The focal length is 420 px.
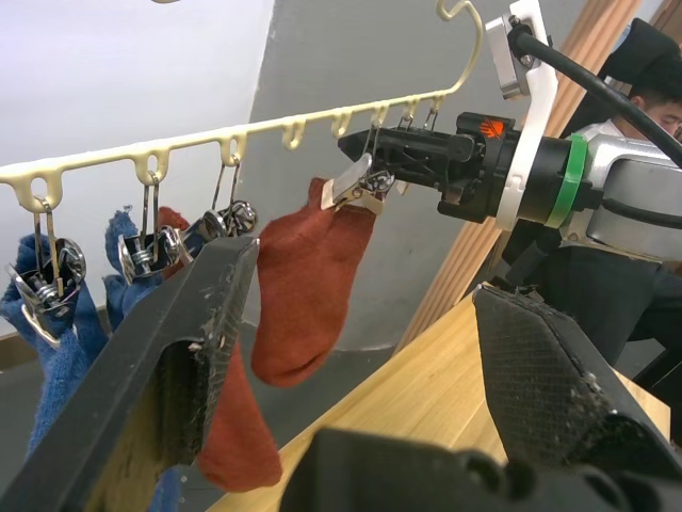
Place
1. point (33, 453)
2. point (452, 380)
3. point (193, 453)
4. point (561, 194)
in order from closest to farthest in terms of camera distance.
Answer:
point (33, 453)
point (193, 453)
point (561, 194)
point (452, 380)

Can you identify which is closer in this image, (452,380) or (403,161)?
(403,161)

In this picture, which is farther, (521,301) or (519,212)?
(519,212)

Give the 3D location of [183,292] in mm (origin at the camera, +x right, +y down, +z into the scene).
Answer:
(-26, 6, 69)

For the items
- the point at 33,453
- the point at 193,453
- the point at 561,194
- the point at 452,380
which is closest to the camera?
the point at 33,453

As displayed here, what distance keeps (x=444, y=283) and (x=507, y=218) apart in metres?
0.537

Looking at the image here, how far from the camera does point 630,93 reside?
0.905m

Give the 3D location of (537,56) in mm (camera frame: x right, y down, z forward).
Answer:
(91, -92, 190)

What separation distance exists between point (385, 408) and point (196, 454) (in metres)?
0.423

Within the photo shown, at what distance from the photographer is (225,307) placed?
6.8 centimetres

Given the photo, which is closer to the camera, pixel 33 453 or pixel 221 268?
pixel 33 453

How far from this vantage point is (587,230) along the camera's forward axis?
213 mm

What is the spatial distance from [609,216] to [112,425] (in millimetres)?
224

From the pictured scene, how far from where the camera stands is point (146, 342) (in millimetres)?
60

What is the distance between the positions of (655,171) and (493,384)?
0.528 feet

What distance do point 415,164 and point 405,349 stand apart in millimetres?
366

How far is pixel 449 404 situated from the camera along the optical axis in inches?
18.90

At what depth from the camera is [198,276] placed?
73 mm

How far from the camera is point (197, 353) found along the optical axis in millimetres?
61

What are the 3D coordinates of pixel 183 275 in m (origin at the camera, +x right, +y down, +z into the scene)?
(-0.027, 0.003, 0.074)

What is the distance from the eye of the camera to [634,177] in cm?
19.2

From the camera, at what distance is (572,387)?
0.066 m

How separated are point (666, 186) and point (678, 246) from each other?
1.21 inches
